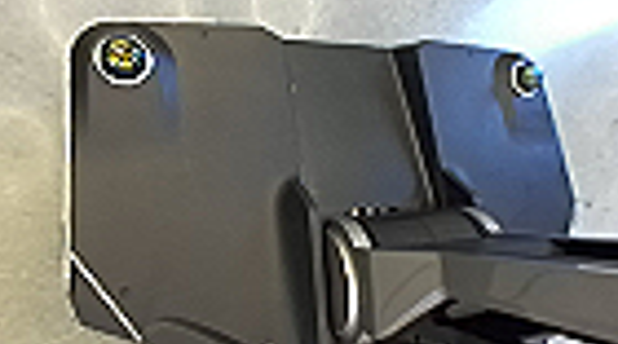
The distance from the camera to point (152, 6) minus the distance to point (139, 249) comes out to 34.7 cm.
The distance from the camera to point (615, 147) minus the distance to point (311, 165) comes out to 60.3 cm.
The distance from the camera to point (496, 165) minus the distance to point (240, 280) comes out to 13.9 cm.
The distance from the camera to point (483, 94) comes out to 56.5 cm.
The estimated distance from point (483, 94) to point (152, 6) is 58.7 cm.
The distance from point (240, 280) to point (496, 165) is 37.5 cm.
